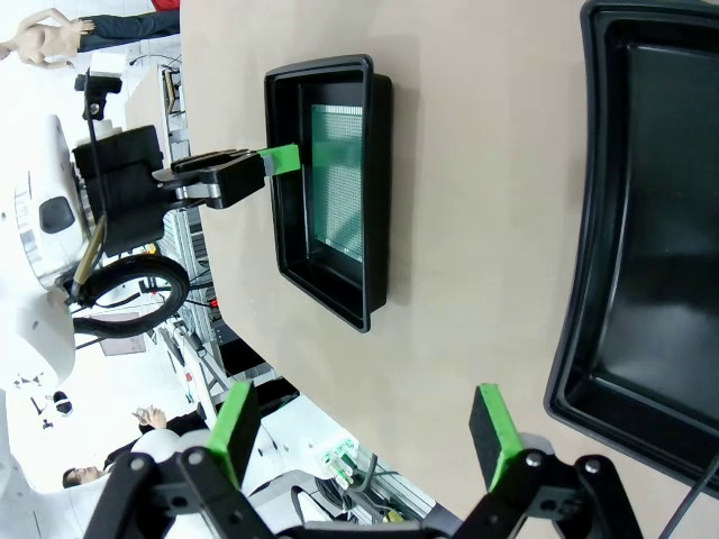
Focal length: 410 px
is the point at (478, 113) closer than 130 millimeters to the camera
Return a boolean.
false
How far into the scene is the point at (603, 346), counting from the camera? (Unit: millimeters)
It's 174 millimeters away.
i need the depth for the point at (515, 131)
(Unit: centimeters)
The depth is 18.6 centimeters.
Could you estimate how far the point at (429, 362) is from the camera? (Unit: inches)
11.5 inches from the camera.
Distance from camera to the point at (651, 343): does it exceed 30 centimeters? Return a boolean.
false
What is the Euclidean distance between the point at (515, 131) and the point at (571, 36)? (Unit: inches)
roughly 2.3 inches
